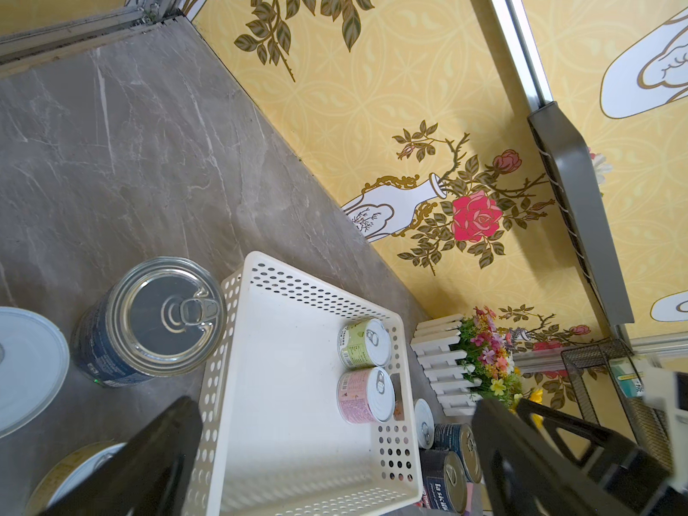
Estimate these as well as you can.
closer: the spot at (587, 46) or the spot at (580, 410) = spot at (587, 46)
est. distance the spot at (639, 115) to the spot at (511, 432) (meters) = 0.622
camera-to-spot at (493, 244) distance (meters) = 0.685
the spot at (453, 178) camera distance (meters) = 0.595
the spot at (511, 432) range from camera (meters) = 0.080
